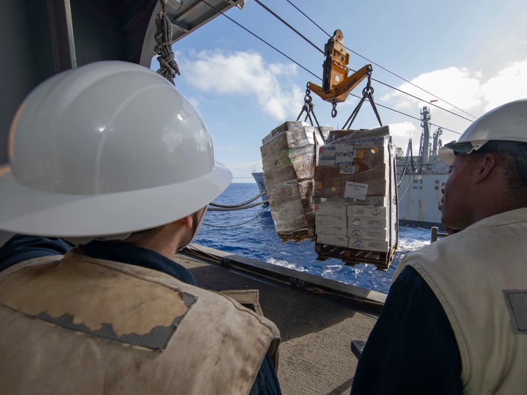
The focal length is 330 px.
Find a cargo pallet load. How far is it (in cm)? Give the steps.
Position in the image: (357, 198)
Edges: (355, 131), (355, 264)
Span in pixels = 264 - 131 = 133 px
Real span ≈ 166.9 cm
Depth = focal length * real span / span in pixels = 330 * 166.9 / 133 = 414.1 cm
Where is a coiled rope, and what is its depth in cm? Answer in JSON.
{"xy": [165, 46], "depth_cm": 217.6}
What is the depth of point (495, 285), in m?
1.493
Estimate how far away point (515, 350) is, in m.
1.458
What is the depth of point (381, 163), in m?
3.926
